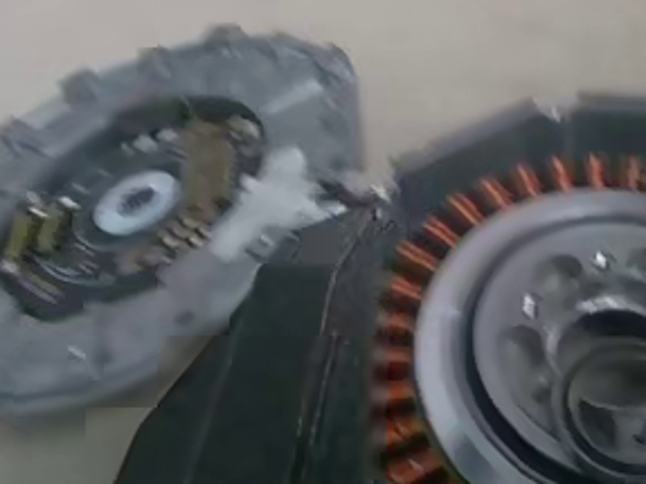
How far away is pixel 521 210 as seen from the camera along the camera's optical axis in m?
0.135

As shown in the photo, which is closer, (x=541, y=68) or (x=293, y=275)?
(x=293, y=275)

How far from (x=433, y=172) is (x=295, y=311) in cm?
6.0

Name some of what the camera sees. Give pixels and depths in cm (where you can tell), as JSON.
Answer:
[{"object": "lid", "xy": [118, 226], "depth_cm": 15.1}, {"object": "thin loose ring", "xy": [629, 395]}]

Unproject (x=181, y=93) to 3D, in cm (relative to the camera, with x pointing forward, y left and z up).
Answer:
(16.8, 2.6, 2.8)

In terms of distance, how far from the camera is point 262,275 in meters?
0.090

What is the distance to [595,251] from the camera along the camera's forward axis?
0.421ft

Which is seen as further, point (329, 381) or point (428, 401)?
point (428, 401)

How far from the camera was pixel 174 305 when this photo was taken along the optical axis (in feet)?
0.437

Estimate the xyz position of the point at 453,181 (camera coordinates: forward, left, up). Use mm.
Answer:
(138, -20, 10)

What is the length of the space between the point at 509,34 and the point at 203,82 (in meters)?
0.065

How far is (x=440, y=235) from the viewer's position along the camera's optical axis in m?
0.137

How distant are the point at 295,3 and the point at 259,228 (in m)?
0.081

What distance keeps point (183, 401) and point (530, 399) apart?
0.199 ft

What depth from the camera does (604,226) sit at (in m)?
0.131

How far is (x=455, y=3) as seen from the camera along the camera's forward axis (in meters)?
0.194

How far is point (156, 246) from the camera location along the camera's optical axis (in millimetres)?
143
